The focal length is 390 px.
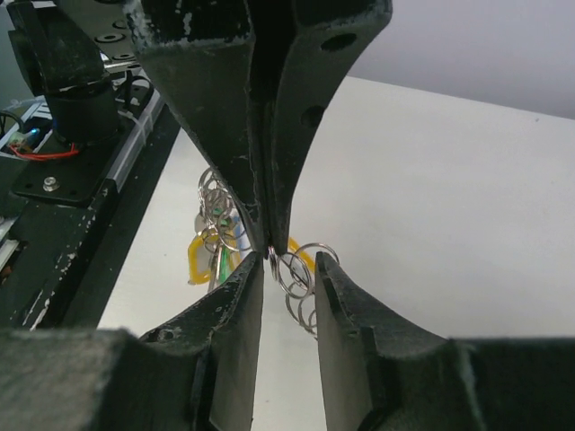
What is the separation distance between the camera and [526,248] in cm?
41.5

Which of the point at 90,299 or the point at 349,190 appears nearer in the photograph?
the point at 90,299

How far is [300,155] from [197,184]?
11.72 inches

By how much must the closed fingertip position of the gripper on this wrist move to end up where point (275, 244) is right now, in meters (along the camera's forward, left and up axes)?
(0.009, 0.005, 0.005)

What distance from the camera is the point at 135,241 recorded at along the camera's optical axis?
13.76 inches

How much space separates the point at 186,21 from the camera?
6.7 centimetres

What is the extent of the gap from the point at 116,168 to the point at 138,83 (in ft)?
0.463

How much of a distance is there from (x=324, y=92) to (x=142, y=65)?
4.9cm

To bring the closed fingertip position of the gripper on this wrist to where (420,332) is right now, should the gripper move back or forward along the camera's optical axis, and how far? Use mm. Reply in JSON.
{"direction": "back", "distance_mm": 73}

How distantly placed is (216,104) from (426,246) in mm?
348

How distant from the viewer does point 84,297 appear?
1.033 feet

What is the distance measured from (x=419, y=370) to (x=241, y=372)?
2.12 inches

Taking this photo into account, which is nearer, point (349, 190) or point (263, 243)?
point (263, 243)

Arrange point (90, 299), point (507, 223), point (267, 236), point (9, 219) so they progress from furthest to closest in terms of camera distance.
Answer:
1. point (507, 223)
2. point (9, 219)
3. point (90, 299)
4. point (267, 236)

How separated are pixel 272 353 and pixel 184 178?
0.678 ft

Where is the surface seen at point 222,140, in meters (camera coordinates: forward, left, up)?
(0.108, 0.018, 0.021)

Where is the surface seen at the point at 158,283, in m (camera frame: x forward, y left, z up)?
(0.327, 0.108, -0.057)

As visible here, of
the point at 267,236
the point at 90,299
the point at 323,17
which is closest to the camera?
the point at 323,17

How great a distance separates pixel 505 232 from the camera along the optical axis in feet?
1.400

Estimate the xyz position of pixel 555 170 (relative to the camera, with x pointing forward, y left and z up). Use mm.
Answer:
(518, -367, 62)

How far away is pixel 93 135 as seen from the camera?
39.1cm

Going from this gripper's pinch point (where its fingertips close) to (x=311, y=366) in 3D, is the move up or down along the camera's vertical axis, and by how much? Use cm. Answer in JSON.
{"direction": "down", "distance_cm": 10.0}

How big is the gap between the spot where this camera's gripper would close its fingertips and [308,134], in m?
0.053

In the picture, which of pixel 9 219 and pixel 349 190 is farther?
pixel 349 190

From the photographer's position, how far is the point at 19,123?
0.418 metres

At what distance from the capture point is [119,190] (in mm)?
398

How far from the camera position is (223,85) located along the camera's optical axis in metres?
0.084
